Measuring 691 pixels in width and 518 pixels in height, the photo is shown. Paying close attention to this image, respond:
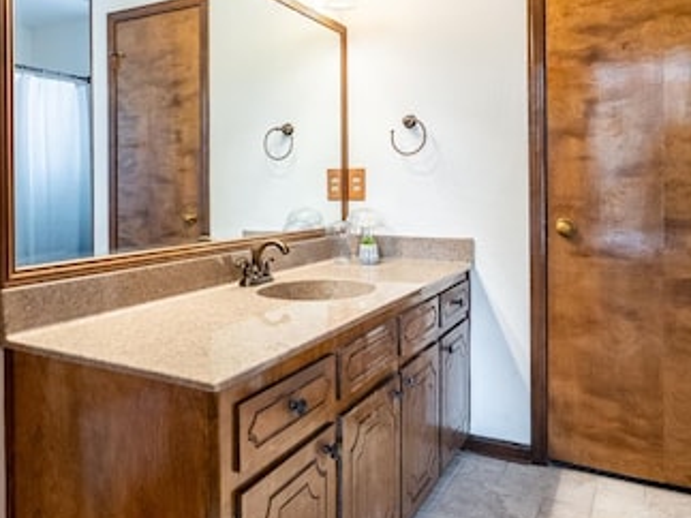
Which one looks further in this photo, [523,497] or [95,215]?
[523,497]

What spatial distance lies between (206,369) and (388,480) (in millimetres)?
927

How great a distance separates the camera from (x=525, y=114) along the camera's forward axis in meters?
2.55

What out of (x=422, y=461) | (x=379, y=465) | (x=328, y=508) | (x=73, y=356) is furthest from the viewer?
(x=422, y=461)

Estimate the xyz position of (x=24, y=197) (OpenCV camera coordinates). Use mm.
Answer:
(-731, -137, 1321)

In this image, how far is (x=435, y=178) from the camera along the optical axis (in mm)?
2732

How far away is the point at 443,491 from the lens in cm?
242

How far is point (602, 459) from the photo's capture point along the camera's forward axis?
261cm

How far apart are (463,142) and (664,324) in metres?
0.97

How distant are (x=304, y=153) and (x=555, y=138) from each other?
97cm

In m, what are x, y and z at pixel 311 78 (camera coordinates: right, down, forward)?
(-0.16, -0.78, 2.64)

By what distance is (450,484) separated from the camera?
2.48 metres

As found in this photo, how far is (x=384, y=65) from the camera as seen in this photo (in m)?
2.77

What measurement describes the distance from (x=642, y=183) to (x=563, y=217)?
0.29m

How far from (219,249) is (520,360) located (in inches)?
53.4

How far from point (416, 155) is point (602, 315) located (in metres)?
0.94

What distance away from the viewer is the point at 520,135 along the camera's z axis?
2566 mm

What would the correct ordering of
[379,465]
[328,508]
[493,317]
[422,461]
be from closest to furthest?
[328,508] < [379,465] < [422,461] < [493,317]

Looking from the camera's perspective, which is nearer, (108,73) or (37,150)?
(37,150)

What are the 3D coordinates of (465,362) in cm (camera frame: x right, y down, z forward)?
(45, 40, 263)

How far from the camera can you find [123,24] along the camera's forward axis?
171cm

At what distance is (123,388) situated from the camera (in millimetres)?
1148

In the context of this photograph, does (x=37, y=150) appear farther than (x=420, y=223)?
No
